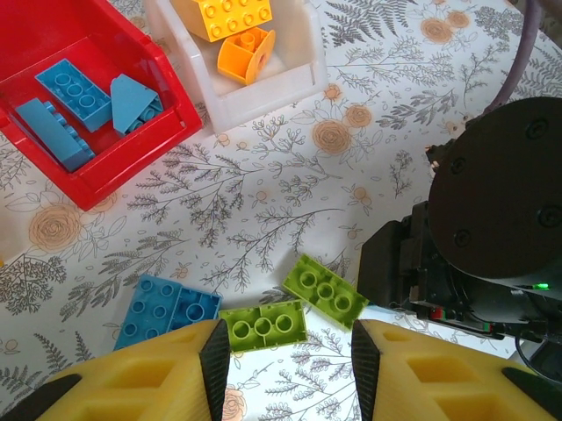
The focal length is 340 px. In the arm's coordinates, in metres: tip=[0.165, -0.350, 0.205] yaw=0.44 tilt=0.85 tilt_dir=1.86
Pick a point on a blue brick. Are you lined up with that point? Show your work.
Blue brick: at (167, 307)
Spot straight below the gripper: (252, 344)
Error right in the picture: about -0.063 m
Error up in the picture: about 0.026 m
Picture right, in the arm's axes = (cos(yaw), sin(yaw)) = (cos(0.44), sin(0.44)) = (0.905, 0.426)
Picture up, in the arm's axes = (-sin(yaw), cos(yaw)) = (-0.426, 0.905)
Move = error right * picture right + error up * picture up = -0.063 * (0.905, 0.426) + 0.026 * (-0.426, 0.905) = (-0.068, -0.003) m
Goal = tip + move = (0.165, -0.350) + (-0.068, -0.003) = (0.097, -0.353) m
Distance to move = sqrt((-0.068)^2 + (-0.003)^2) = 0.068 m
Lined up (within 0.02 m)? 0.068 >= 0.02, so no
